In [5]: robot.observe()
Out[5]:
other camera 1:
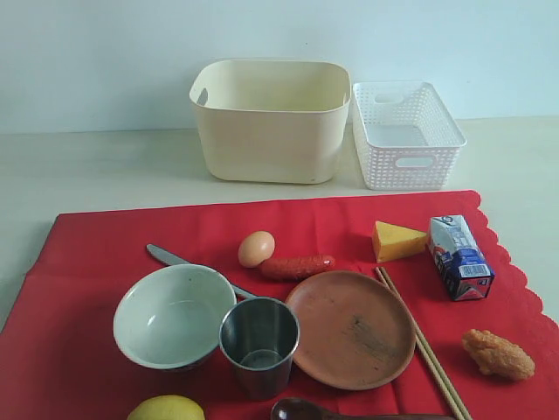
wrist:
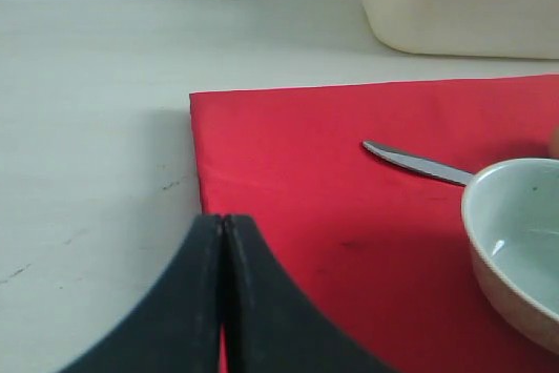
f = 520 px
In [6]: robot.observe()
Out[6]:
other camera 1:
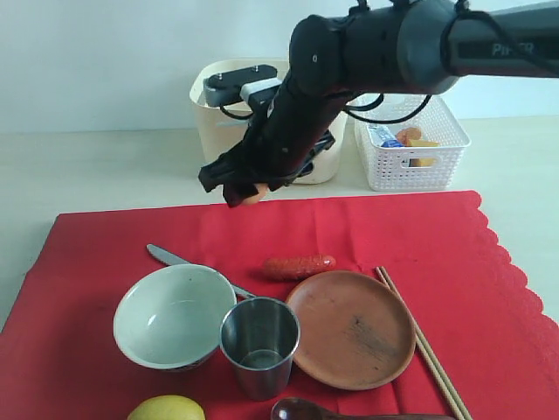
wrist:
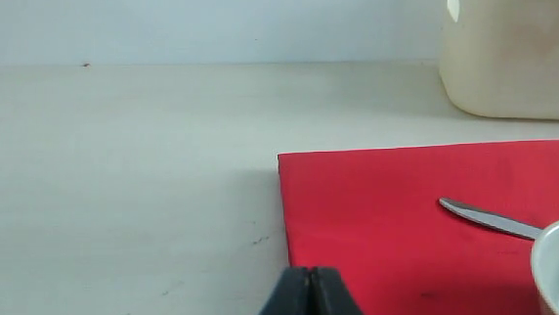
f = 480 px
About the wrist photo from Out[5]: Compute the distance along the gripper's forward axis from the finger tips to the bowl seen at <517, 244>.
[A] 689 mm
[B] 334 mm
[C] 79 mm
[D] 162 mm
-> [D]
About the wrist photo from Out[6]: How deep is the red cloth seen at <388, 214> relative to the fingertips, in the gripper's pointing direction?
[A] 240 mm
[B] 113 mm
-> [A]
